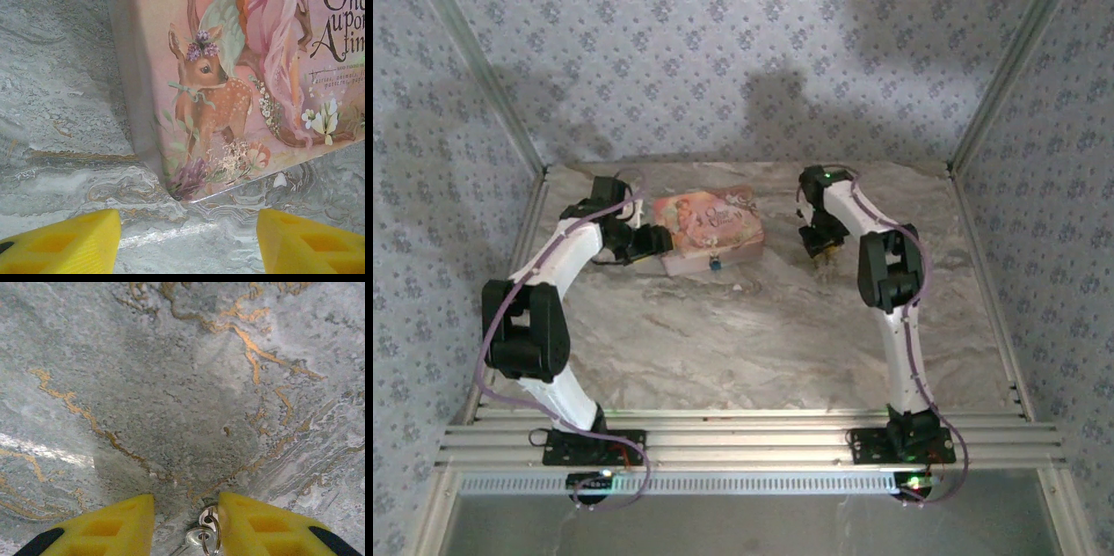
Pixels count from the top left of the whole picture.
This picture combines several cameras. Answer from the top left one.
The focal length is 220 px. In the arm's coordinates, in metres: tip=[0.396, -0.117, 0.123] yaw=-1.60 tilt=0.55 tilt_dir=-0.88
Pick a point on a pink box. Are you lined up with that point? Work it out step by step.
Pink box: pixel (240, 91)
Spot straight below the gripper: (170, 203)
Error right in the picture ~ 0.040 m
Error up in the picture ~ 0.057 m
Picture right, in the arm's axes = (cos(yaw), sin(yaw)) = (cos(-1.60), sin(-1.60)) = (-0.029, -1.000)
Picture up, in the arm's axes = (-sin(yaw), cos(yaw)) = (1.000, -0.029)
Move = error right * picture right + error up * picture up = 0.040 * (-0.029, -1.000) + 0.057 * (1.000, -0.029) = (0.056, -0.042) m
New position = tip + move = (0.396, -0.117) + (0.056, -0.042) = (0.452, -0.159) m
Distance to move = sqrt(0.056**2 + (-0.042)**2) = 0.070 m
Lined up (within 0.02 m)? 0.070 >= 0.02, so no
